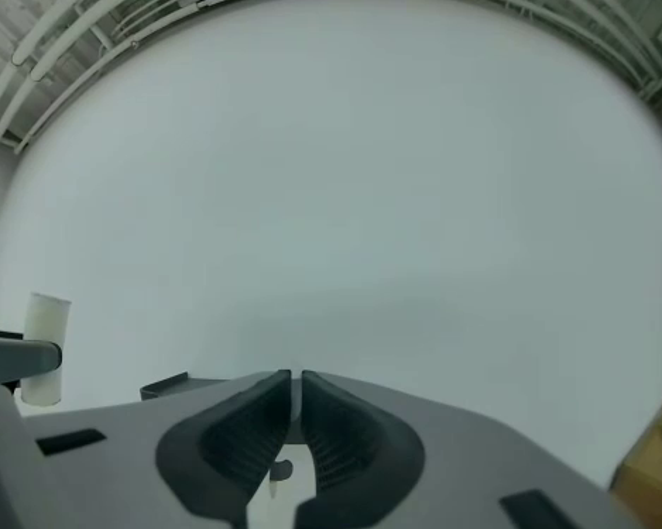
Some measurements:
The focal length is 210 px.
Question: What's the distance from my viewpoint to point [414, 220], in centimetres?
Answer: Roughly 26.1 centimetres

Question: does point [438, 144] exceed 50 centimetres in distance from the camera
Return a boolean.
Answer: False

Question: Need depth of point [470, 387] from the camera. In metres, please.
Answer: Roughly 0.225 metres

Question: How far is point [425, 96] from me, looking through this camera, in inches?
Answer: Roughly 12.0 inches

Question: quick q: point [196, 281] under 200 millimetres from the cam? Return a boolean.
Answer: False

